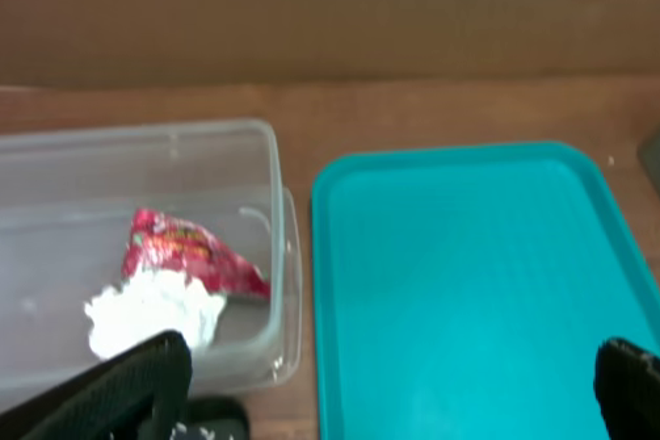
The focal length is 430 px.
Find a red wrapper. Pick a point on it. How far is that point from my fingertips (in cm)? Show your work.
Where the fingertips would meet: pixel (390, 356), depth: about 9.5 cm
Red wrapper: pixel (173, 244), depth: about 37.0 cm
Forward = object depth - fingertip depth = 37.0 - 9.5 = 27.5 cm
Right of the fingertips: about -19.2 cm
Down from the fingertips: about 0.1 cm
Distance = sqrt(forward^2 + right^2 + down^2) = sqrt(27.5^2 + (-19.2)^2 + 0.1^2) = 33.5 cm
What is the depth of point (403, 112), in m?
0.512
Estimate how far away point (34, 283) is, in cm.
36.2
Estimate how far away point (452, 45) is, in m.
0.510
